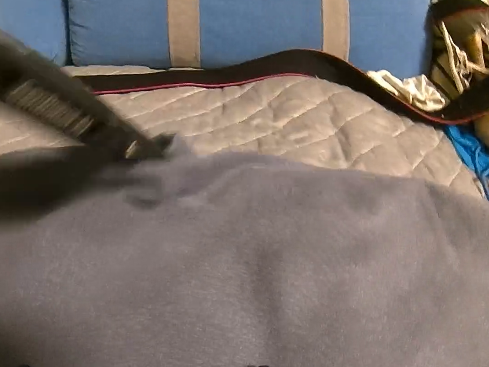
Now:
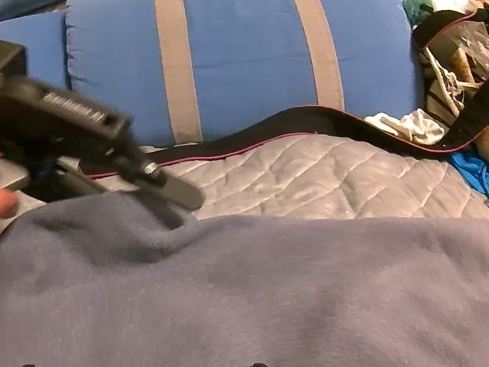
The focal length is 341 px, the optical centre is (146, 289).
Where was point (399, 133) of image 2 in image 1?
[399, 94]
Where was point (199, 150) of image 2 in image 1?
[197, 76]
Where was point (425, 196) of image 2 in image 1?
[417, 160]
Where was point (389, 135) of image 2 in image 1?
[390, 93]
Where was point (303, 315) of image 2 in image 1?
[297, 256]
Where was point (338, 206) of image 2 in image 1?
[332, 154]
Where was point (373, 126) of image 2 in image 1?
[375, 81]
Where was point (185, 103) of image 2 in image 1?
[187, 29]
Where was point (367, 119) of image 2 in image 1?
[369, 73]
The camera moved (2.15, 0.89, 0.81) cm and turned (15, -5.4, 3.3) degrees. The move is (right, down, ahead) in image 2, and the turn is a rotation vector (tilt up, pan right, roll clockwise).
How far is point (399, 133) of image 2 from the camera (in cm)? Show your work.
In image 1: (399, 94)
Lens distortion: too large to triangulate
Depth by eye: about 33.0 cm
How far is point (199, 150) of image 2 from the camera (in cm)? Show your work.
In image 1: (197, 76)
Lens distortion: too large to triangulate
Depth by eye: about 42.9 cm
